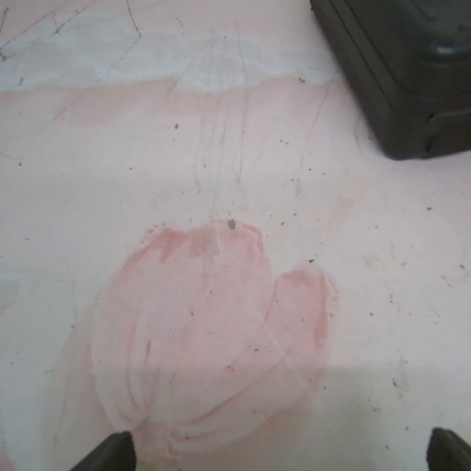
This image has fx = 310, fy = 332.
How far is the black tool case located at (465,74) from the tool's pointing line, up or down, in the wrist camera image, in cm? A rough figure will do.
Up by 10 centimetres.
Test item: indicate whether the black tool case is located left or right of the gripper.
Right.
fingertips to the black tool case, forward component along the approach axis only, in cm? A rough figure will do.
About 10 centimetres.
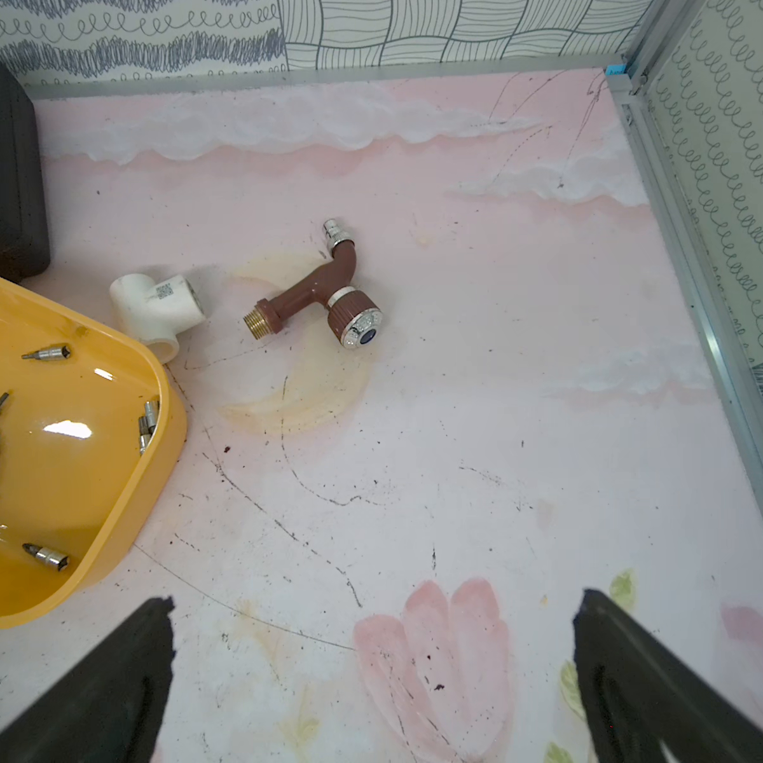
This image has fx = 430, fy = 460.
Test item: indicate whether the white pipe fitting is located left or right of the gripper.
Left.
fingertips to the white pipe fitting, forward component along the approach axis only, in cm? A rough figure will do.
About 24 centimetres.
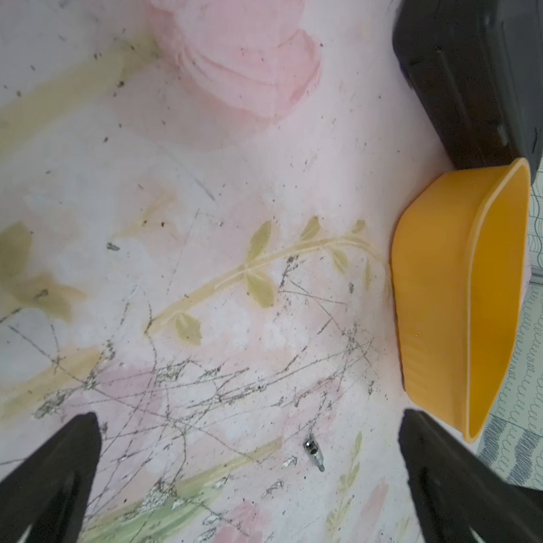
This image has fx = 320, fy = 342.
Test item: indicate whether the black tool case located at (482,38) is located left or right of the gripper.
Right.
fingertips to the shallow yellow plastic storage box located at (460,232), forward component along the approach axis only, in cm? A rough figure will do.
About 15 centimetres.
